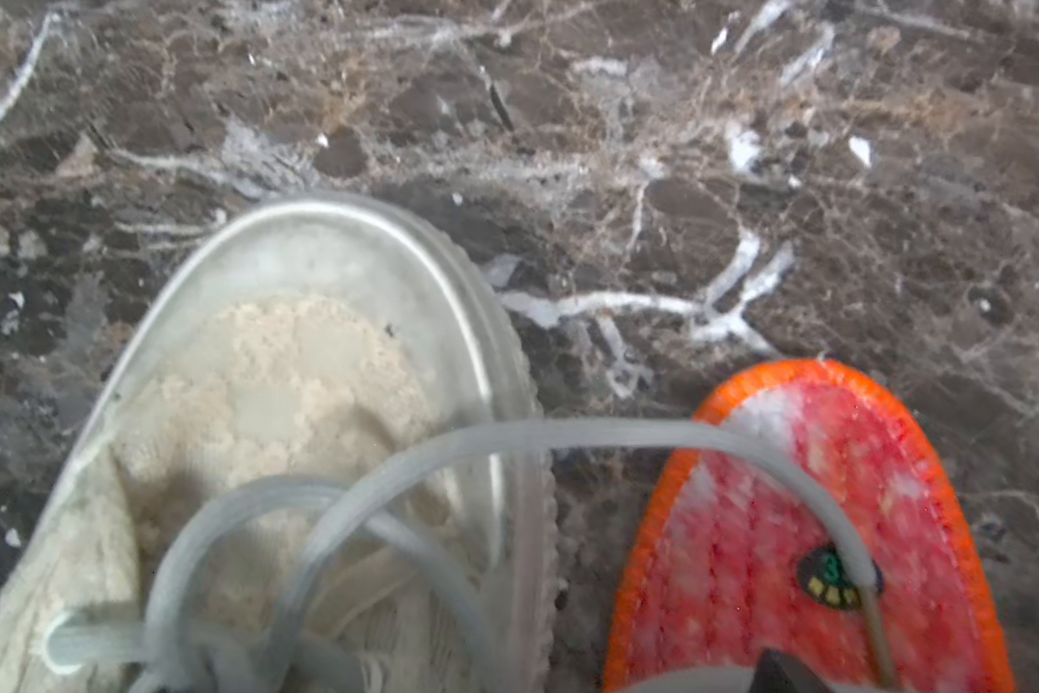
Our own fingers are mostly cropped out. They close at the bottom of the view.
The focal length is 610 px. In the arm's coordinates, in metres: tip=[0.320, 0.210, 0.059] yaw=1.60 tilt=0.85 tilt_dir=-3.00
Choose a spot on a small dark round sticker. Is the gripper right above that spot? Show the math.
Small dark round sticker: at (823, 577)
Where the gripper would land: (496, 677)
Offset right in the image: about 0.066 m
Offset up in the image: about 0.016 m
Image right, in the arm's axes = (cos(yaw), sin(yaw)) = (cos(1.60), sin(1.60)) = (-0.029, 1.000)
Image up, in the arm's axes = (-sin(yaw), cos(yaw)) = (-1.000, -0.029)
Move = offset right * image right + offset up * image up = 0.066 * (-0.029, 1.000) + 0.016 * (-1.000, -0.029) = (-0.018, 0.066) m
New position = tip + move = (0.320, 0.210) + (-0.018, 0.066) = (0.302, 0.276) m
Length of the move = sqrt((-0.018)^2 + 0.066^2) = 0.068 m
Lined up (within 0.02 m)? 0.068 >= 0.02, so no
